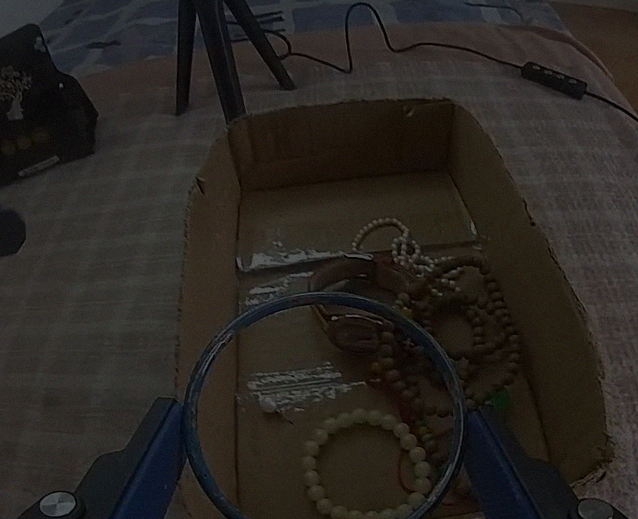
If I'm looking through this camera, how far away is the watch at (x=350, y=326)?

about 25.4 cm

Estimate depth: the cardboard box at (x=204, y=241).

about 27.6 cm

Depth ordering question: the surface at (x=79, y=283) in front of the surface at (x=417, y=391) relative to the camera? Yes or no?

no

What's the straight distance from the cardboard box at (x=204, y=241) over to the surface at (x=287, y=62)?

about 32.3 cm

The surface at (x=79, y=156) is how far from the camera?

about 44.9 cm

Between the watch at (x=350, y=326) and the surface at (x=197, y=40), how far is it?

about 52.3 cm

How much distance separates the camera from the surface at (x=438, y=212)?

about 32.9 cm

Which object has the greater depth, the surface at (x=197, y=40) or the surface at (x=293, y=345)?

the surface at (x=197, y=40)

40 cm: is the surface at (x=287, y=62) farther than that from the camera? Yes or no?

yes

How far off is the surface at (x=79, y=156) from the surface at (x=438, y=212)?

about 34.8 cm

